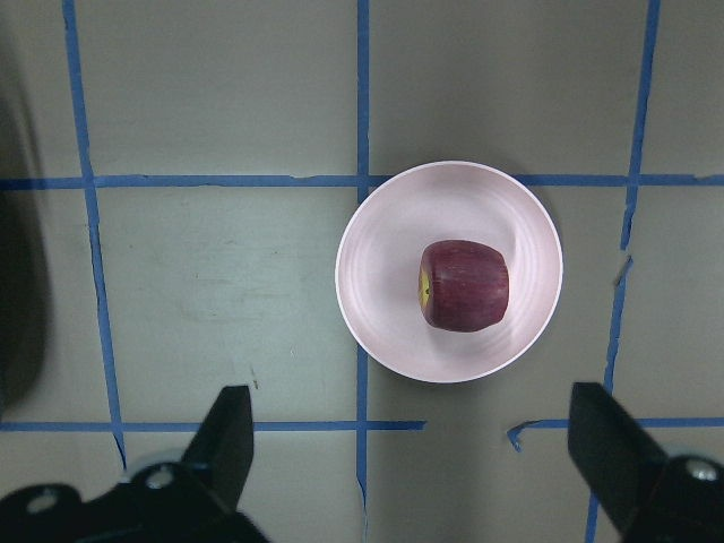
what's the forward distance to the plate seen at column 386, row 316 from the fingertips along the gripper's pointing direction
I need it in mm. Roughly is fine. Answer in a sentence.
The forward offset of the plate seen at column 386, row 316 from the gripper's fingertips along the gripper's pointing direction is 321 mm.
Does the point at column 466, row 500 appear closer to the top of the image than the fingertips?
No.
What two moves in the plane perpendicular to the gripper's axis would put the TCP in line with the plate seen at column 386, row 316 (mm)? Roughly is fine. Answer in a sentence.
To center the plate seen at column 386, row 316 on the tool axis, the gripper moves 5 mm left and 72 mm down.
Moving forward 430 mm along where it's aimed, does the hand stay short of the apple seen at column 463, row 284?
No.
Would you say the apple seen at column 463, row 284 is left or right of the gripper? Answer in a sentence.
Relative to my fingers, the apple seen at column 463, row 284 is on my right.
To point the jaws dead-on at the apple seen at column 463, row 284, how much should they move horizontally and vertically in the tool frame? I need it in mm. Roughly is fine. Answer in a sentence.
The alignment correction needed for the apple seen at column 463, row 284 in the end effector's frame is 53 mm right and 23 mm down.
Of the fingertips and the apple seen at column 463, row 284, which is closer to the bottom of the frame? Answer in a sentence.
The fingertips are closer to the bottom edge than the apple seen at column 463, row 284.
